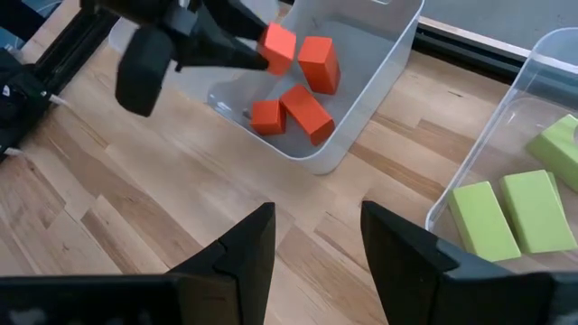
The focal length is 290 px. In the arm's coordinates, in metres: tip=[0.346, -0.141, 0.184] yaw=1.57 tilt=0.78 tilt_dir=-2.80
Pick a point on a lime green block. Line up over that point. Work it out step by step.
Lime green block: pixel (489, 239)
Going straight down, the gripper lands at: (370, 251)
Gap right in the picture ≈ 0.094 m
Gap up in the picture ≈ 0.004 m
Picture right, in the arm's axes = (cos(yaw), sin(yaw)) = (cos(1.57), sin(1.57)) = (0.001, 1.000)
Picture up, in the arm's axes = (-sin(yaw), cos(yaw)) = (-1.000, 0.001)
Move = gap right × picture right + gap up × picture up = 0.094 × (0.001, 1.000) + 0.004 × (-1.000, 0.001) = (-0.004, 0.094) m
Goal = tip + move = (0.346, -0.141) + (-0.004, 0.094) = (0.342, -0.047) m
Distance to move = √((-0.004)² + 0.094²) = 0.094 m
Already lined up (within 0.02 m)? 0.094 ≥ 0.02, so no
